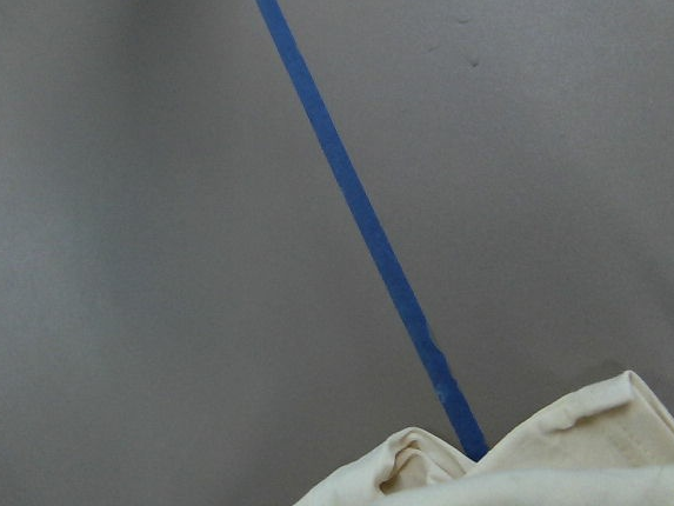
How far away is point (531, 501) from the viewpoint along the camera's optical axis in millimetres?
177

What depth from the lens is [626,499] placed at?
184 mm

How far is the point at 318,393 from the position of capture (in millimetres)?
250

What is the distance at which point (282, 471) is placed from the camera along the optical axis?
0.826ft

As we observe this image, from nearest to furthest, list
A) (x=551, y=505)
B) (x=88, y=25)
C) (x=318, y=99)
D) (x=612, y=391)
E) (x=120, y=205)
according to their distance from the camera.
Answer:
(x=551, y=505) < (x=612, y=391) < (x=318, y=99) < (x=120, y=205) < (x=88, y=25)

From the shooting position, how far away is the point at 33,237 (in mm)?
319

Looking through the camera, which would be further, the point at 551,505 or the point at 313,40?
the point at 313,40

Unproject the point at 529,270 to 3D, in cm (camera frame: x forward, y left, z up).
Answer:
(22.6, -8.1, -0.7)

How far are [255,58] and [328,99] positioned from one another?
48 millimetres

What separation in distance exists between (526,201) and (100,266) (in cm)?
22.3

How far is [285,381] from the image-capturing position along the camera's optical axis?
257 mm

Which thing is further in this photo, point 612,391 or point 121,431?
point 121,431

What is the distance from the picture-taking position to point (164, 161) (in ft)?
0.967

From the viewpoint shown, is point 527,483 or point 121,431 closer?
point 527,483

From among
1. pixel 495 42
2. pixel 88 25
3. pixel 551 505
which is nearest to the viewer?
pixel 551 505

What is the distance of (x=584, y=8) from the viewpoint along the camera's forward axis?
232 millimetres

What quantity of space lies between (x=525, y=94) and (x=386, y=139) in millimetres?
64

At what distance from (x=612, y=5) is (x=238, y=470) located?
10.50 inches

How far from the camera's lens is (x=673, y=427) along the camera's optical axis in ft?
0.650

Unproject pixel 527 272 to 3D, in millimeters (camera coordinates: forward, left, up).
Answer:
(226, -80, -8)

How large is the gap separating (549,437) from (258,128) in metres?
0.195

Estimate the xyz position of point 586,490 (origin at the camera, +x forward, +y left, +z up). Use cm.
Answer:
(18.3, -8.5, -8.1)

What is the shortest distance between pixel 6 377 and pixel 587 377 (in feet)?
1.005
